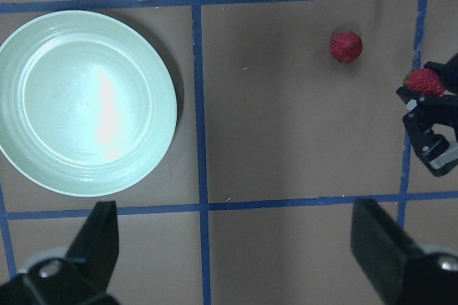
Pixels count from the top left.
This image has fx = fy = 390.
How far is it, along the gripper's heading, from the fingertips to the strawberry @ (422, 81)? 170 millimeters
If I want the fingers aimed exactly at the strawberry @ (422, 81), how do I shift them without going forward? 160 millimeters to the right, 32 millimeters up
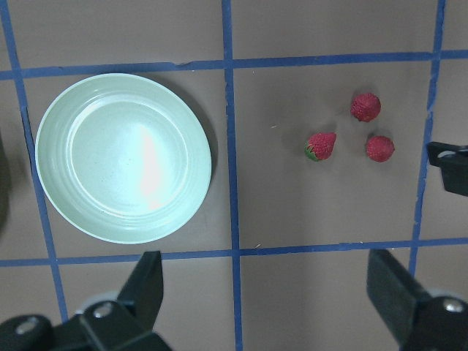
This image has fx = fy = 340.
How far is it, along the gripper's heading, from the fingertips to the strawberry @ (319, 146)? 245 millimeters
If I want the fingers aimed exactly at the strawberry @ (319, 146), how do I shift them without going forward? 74 millimeters to the right, 21 millimeters up
